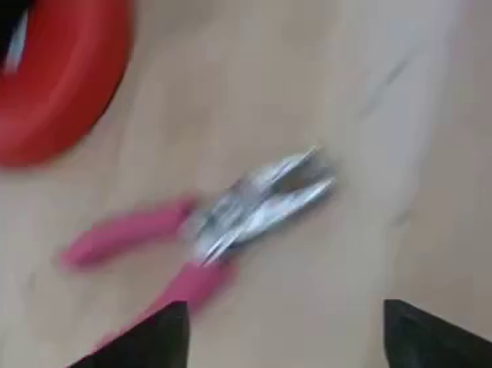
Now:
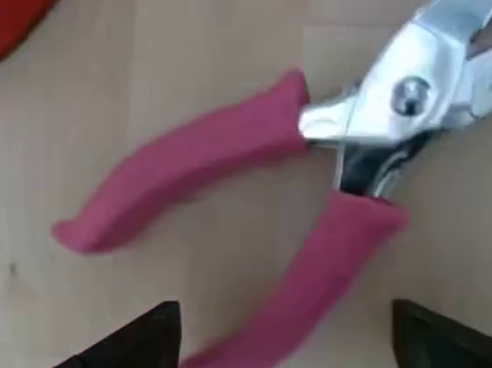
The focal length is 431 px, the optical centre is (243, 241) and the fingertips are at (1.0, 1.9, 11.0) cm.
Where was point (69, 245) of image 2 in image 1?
[57, 268]
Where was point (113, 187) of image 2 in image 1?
[83, 241]
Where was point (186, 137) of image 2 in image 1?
[123, 221]
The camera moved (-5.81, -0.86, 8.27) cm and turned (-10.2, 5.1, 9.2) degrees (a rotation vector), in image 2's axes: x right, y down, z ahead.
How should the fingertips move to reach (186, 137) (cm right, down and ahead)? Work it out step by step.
In image 1: (123, 221)
Lens distortion: small
Corrected for the turn = (123, 221) rotated by (10.2, -5.1, -9.2) degrees = (69, 165)
Shift in x = 69 - 186 = -117 px
Pixels from centre = 69 - 243 = -174 px
Depth = (focal length * move right - pixels from centre * move ahead) / shift = (431 * (-5.81) - (-174) * 8.27) / (-117) = (-2504.11 - (-1438.98)) / (-117) = -1065.13 / (-117) = 9.1 cm
Right of the camera = (x - centre x) * depth / focal length = (186 - 243) * 9.1 / 431 = -1.2 cm
Down from the camera = (y - centre y) * depth / focal length = (137 - 241) * 9.1 / 431 = -2.2 cm
Offset = (right, down, depth) - fingertips = (-1.2, -2.2, 9.1) - (1.0, 1.9, 11.0) = (-2.2, -4.1, -1.9) cm
Between the fingers? no
